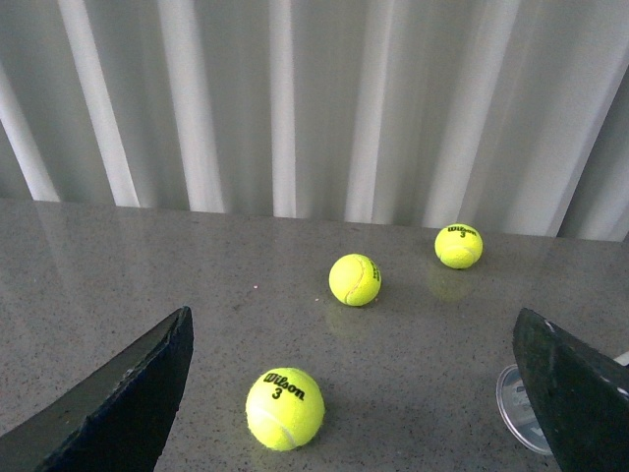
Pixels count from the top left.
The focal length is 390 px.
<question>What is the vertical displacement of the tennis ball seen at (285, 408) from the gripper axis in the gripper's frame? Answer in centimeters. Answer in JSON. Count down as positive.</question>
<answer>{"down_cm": 20.9}</answer>
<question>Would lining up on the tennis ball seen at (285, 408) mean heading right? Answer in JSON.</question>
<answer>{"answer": false}</answer>
